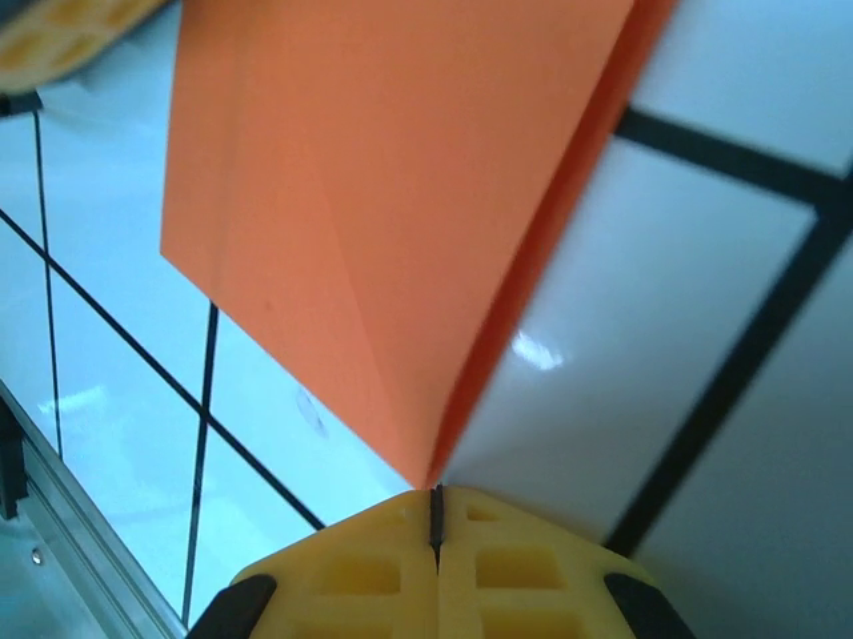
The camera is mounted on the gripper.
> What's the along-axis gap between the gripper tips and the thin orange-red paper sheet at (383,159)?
~2.1 cm
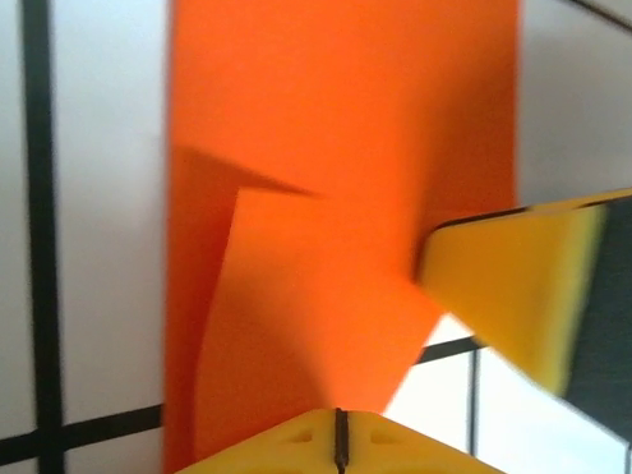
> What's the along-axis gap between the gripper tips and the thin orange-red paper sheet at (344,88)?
~3.8 cm
